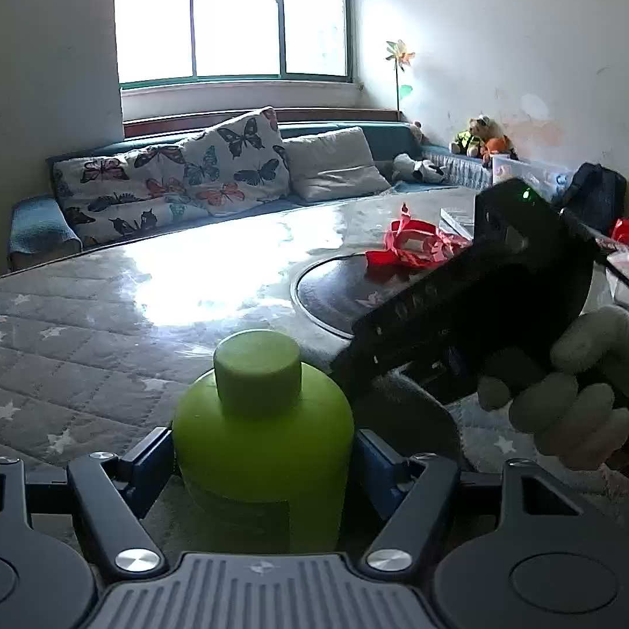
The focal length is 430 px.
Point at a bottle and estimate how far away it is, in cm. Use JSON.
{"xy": [262, 440], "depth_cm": 10.2}
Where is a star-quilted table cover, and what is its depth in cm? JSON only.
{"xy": [30, 353], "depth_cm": 32.6}
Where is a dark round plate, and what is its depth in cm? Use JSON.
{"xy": [332, 295], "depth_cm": 40.8}
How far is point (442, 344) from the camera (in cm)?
18.5
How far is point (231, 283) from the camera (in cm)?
42.9
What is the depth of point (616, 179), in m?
1.41
